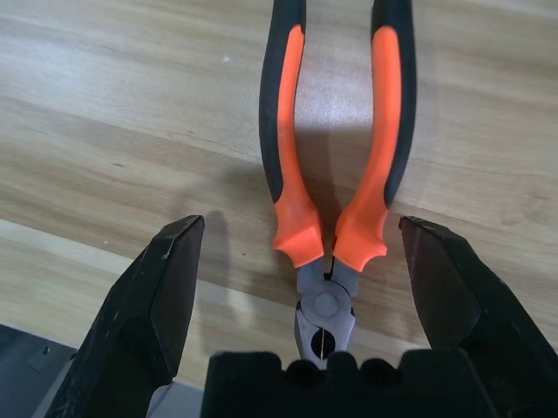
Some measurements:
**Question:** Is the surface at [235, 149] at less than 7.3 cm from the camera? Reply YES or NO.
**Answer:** NO

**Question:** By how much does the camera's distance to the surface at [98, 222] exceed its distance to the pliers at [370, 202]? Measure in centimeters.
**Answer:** 2.5

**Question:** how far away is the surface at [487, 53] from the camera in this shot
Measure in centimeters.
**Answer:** 12.4

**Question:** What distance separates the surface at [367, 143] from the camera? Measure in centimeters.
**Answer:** 13.8

